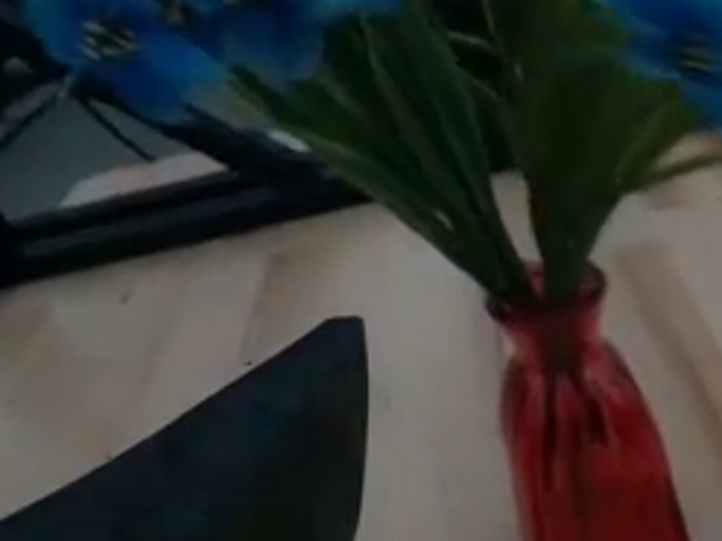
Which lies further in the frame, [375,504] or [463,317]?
[463,317]

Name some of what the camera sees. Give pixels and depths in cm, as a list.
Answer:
- vase (580,451): 28.4 cm

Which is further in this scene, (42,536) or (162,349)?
(162,349)

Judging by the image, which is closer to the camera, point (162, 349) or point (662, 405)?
point (662, 405)

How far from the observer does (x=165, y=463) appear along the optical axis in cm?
7.3

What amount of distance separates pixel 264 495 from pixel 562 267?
0.178 meters

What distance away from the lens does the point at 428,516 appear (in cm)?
36.9

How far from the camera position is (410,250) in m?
0.553

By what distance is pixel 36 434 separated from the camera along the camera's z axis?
0.502m

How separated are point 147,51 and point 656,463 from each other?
0.199 m

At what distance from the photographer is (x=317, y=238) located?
1.980ft

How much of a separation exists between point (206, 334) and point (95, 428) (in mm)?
78

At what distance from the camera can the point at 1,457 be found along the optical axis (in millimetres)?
493

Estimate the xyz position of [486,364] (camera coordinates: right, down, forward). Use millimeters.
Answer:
(59, 43, 440)

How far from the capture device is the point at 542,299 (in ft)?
0.830

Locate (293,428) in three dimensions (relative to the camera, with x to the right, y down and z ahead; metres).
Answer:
(-0.005, 0.012, 0.079)

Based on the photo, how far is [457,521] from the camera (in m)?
0.361

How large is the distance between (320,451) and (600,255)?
0.426 meters
